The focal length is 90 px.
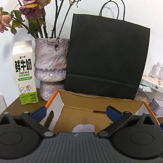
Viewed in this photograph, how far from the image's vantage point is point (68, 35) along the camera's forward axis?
36.2 cm

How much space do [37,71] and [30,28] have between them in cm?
15.3

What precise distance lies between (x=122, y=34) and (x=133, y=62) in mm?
90

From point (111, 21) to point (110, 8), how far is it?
0.141 meters

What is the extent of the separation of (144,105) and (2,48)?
0.782 meters

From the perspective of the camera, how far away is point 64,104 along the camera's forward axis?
332mm

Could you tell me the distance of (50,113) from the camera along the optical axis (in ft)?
0.770

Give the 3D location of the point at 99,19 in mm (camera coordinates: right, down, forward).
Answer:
(56, -183, 231)

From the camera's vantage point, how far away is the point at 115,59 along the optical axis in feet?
0.870

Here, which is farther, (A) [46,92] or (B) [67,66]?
(A) [46,92]

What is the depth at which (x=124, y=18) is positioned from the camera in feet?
0.949

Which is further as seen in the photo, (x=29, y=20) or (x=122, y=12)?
(x=122, y=12)

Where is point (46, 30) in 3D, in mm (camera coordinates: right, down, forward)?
(-150, -226, 351)

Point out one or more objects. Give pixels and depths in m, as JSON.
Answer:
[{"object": "lilac cloth roll", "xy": [83, 127], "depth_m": 0.209}, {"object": "cardboard box", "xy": [89, 107], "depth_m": 0.326}]

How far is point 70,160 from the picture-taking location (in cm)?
3.5

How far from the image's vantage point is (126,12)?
11.06 inches

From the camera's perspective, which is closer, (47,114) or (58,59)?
(47,114)

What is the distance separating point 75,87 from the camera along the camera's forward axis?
0.314 metres
